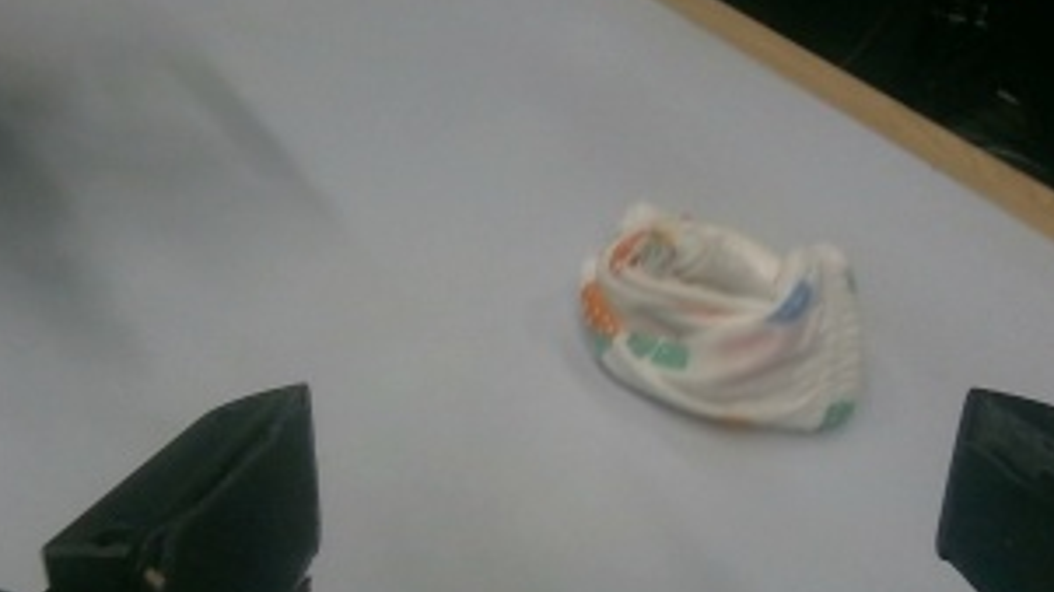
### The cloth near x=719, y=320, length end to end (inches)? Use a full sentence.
Measured along its longest side, the cloth near x=719, y=320 is about 4.0 in.

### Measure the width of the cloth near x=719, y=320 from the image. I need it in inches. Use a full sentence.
Measured across, the cloth near x=719, y=320 comes to 2.7 in.

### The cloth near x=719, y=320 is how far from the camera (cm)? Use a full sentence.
The depth of the cloth near x=719, y=320 is 25.9 cm.

